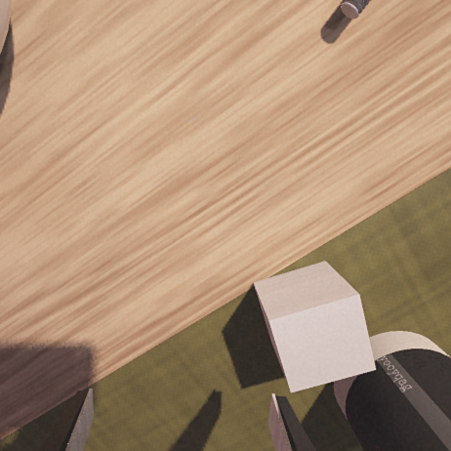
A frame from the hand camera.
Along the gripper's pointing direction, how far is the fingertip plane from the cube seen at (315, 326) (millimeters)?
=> 9 mm
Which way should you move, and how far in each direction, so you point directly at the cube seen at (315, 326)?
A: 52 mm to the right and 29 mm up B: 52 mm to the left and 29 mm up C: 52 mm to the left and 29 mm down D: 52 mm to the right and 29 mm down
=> A
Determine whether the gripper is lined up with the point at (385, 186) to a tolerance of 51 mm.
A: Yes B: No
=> B
